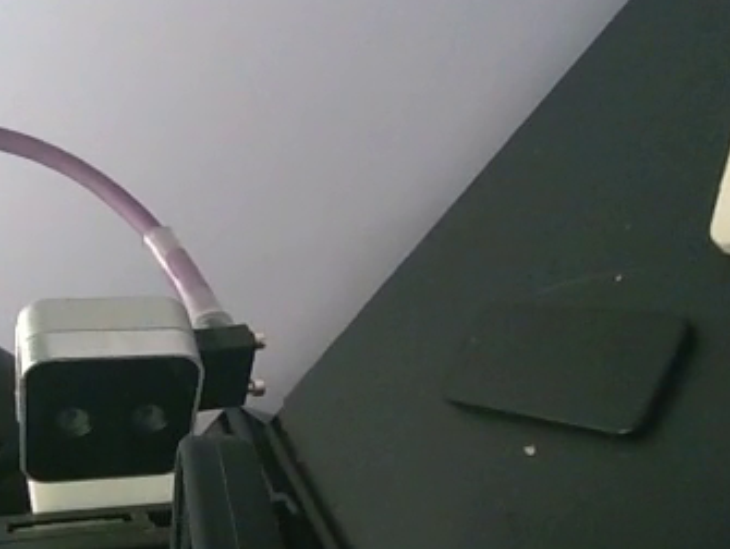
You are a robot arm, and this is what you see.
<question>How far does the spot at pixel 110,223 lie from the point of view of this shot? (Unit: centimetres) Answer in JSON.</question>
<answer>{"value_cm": 66.1}</answer>
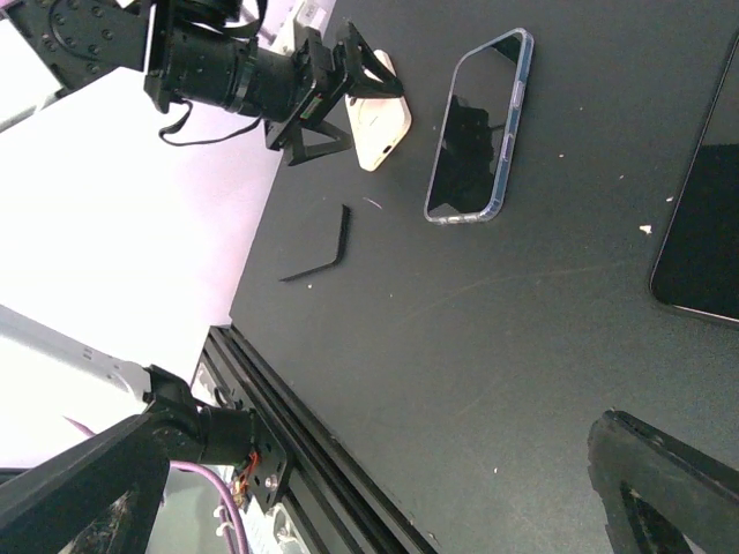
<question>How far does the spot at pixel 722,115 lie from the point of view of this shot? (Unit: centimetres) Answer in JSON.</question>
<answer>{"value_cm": 21.3}</answer>
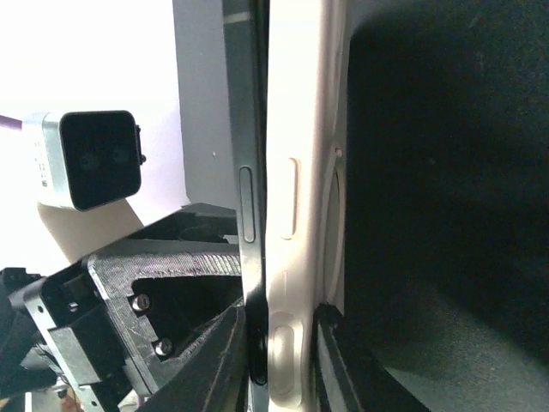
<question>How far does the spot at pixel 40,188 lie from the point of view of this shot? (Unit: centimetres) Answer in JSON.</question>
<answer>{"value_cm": 15.0}</answer>
